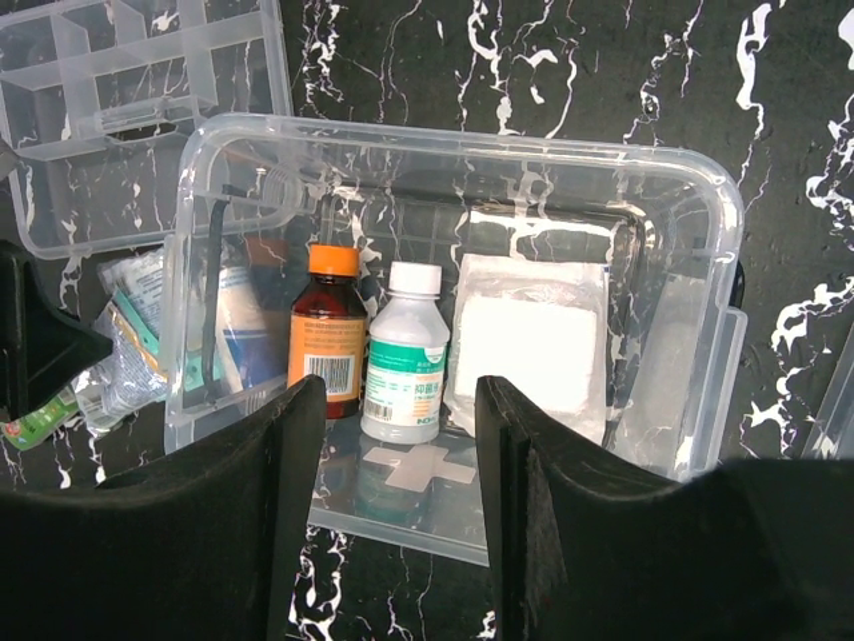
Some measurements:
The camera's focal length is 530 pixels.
Looking at the frame, which way is the green label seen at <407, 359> from the orange cap seen at <334, 261>, up or down?
a: up b: down
Answer: b
With the white packet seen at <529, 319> as the goal, is the required motion of the orange cap seen at <334, 261> to the left or to the right in the image?
a: right b: left
Answer: a
